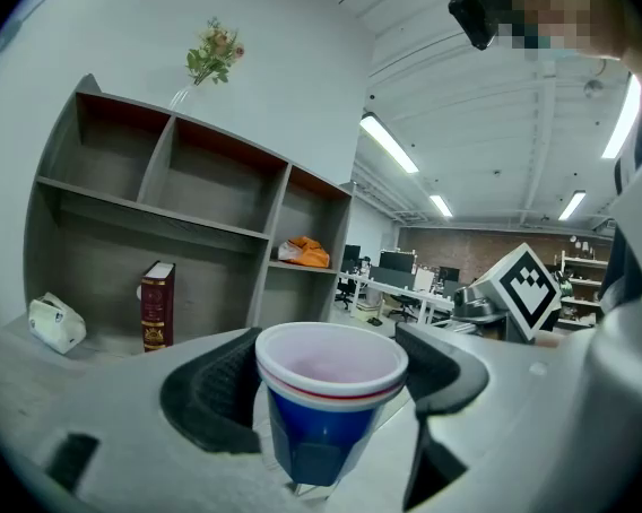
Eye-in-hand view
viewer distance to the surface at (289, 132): 21 inches
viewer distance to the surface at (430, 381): 3 inches
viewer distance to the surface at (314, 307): 26 inches
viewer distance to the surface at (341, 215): 24 inches
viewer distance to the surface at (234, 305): 20 inches
